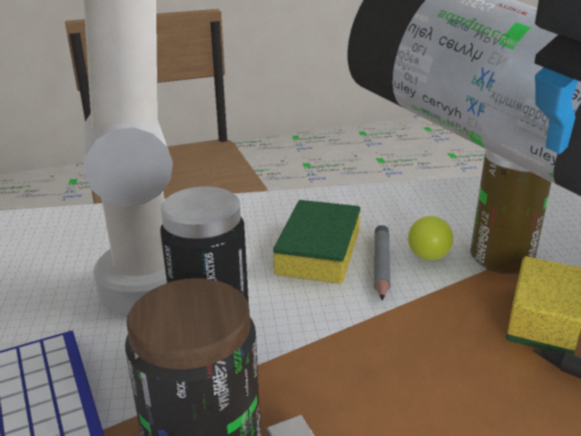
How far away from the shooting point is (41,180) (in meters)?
2.773

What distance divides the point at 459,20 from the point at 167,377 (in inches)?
10.80

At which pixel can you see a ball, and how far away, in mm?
(430,238), 638 mm

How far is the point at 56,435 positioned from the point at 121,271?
17.8cm

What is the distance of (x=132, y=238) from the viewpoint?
0.564m

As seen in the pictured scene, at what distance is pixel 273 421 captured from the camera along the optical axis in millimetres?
474

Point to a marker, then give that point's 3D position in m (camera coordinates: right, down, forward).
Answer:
(381,261), at (0.093, 0.044, 0.636)

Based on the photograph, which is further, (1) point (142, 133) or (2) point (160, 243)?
(2) point (160, 243)

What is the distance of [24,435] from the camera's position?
0.443 metres

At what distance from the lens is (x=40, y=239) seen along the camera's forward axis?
28.11 inches

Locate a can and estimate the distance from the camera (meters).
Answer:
(507, 214), 0.608 meters

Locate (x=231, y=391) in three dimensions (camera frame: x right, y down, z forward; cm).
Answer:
(-3.7, 10.9, 39.1)

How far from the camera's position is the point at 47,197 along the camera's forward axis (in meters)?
2.624

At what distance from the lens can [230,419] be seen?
40.1 centimetres

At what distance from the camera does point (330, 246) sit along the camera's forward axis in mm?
630

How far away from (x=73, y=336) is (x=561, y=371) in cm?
41.3

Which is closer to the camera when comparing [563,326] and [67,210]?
[563,326]

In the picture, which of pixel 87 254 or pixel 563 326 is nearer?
pixel 563 326

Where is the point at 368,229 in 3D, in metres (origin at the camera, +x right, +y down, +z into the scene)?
(0.090, 0.013, 0.725)

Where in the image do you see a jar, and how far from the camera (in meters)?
(193,361), 0.371 meters

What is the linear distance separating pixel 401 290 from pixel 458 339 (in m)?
0.085
